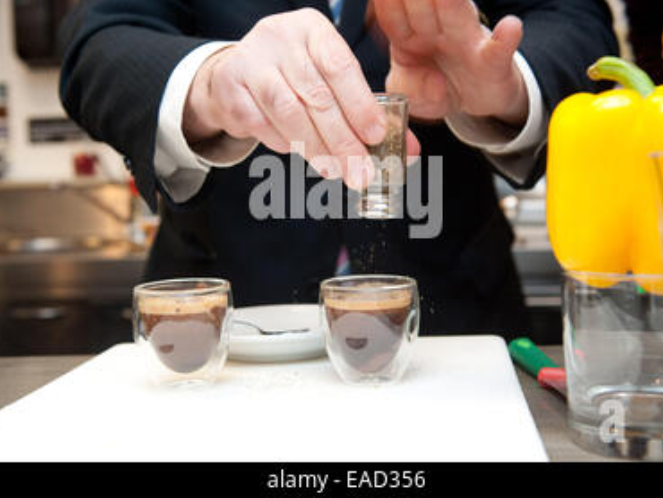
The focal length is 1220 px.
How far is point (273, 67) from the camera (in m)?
0.756
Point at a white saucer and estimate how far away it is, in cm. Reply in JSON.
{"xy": [276, 343], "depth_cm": 81.8}
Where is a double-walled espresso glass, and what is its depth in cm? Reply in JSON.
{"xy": [370, 326], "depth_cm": 76.5}
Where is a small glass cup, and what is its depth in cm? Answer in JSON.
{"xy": [628, 373], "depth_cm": 67.4}
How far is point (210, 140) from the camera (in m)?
0.883
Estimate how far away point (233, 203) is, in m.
1.009
